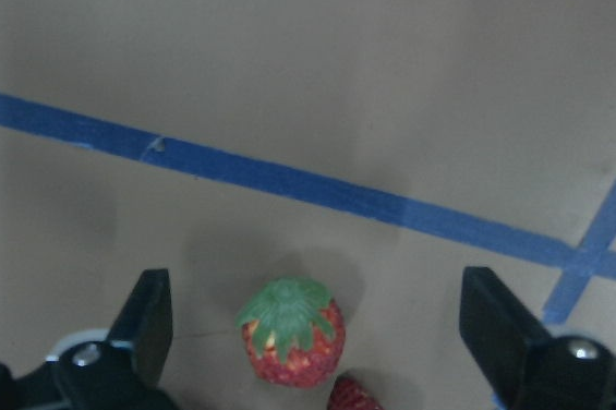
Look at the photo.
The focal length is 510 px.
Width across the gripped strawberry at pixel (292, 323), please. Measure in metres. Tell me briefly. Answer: The gripped strawberry at pixel (292, 323) has a width of 0.030 m.
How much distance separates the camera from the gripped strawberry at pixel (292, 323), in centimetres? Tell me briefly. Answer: In this image, the depth of the gripped strawberry at pixel (292, 323) is roughly 14.2 cm.
